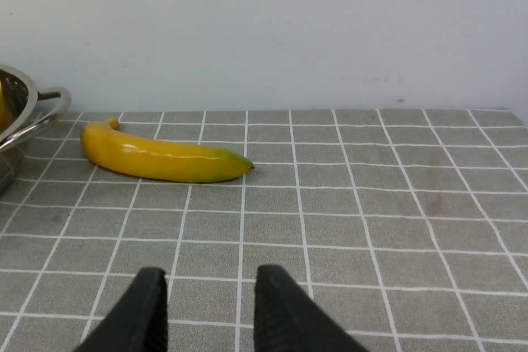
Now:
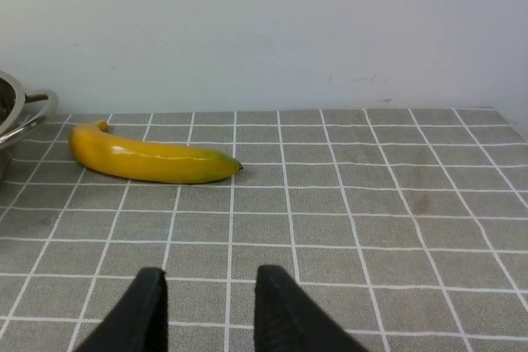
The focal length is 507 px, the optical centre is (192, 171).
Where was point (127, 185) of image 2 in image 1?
[138, 183]
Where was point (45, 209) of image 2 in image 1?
[57, 206]
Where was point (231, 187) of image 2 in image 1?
[242, 186]
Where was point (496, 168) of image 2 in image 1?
[511, 170]
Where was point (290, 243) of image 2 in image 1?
[301, 243]
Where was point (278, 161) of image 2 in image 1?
[290, 161]
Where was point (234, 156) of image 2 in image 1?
[245, 155]
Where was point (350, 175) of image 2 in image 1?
[363, 176]
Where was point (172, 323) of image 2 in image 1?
[182, 322]
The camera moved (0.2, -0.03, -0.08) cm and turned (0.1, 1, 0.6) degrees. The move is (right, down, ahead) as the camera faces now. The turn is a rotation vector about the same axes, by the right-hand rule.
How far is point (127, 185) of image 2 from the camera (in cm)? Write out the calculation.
Match in image 1: (138, 183)
Lens distortion: small
With the camera's turn undone = (138, 183) rotated by (-0.1, -1, -0.6) degrees = (129, 185)
Parallax in x = 129 − 127 = 2 px, too small to triangulate
Depth ≈ 46.5 cm
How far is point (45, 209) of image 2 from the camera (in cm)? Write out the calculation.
Match in image 1: (57, 206)
Lens distortion: small
With the camera's turn undone = (57, 206) rotated by (-0.1, -1, -0.6) degrees = (48, 209)
Parallax in x = 48 − 45 = 3 px, too small to triangulate
Depth ≈ 43.9 cm
